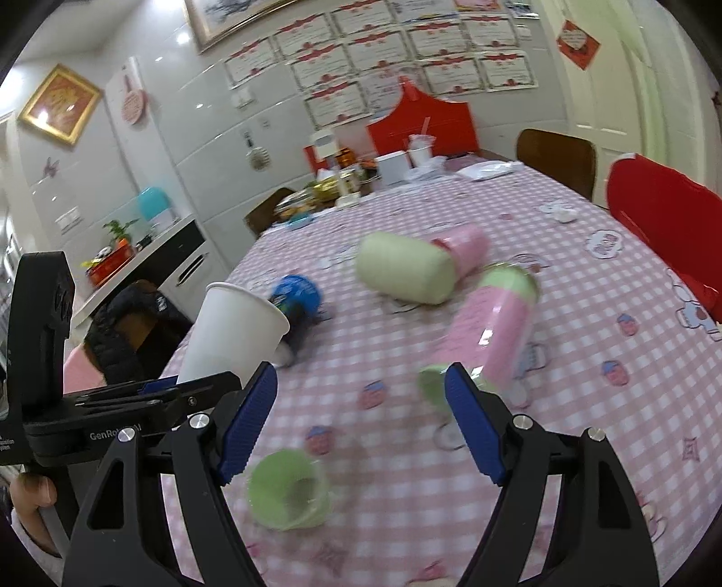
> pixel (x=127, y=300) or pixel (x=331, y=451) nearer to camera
pixel (x=331, y=451)
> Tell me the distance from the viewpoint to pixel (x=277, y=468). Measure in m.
0.180 m
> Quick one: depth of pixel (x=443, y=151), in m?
0.933 m
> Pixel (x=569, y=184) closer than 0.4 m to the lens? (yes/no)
no
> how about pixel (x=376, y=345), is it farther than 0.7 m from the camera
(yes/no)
no
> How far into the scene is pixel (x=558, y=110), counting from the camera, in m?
0.873 m
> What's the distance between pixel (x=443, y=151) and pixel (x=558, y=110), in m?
0.751 m
